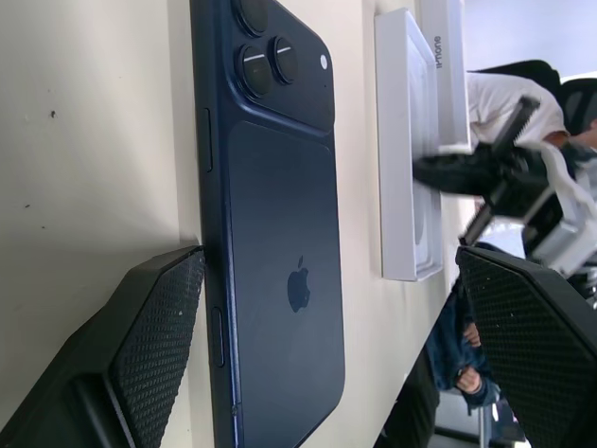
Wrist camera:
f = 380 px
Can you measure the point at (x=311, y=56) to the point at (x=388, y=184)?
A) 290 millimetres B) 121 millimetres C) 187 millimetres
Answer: B
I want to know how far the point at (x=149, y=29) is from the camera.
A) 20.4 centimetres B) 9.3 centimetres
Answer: B
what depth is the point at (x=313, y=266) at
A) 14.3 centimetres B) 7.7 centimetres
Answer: A
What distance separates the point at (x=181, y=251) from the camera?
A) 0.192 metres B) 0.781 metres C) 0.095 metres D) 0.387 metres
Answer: C
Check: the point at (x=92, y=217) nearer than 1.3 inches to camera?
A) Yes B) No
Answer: B
